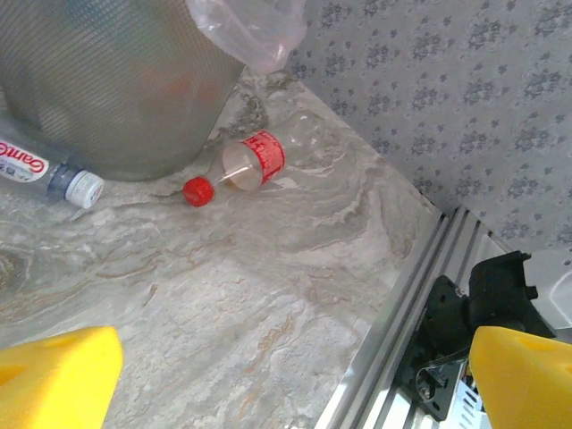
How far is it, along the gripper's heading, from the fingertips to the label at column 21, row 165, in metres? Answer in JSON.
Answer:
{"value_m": 0.202}
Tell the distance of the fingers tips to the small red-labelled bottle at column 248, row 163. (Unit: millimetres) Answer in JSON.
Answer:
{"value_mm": 326}
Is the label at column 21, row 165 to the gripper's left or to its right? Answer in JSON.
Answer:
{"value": "left"}
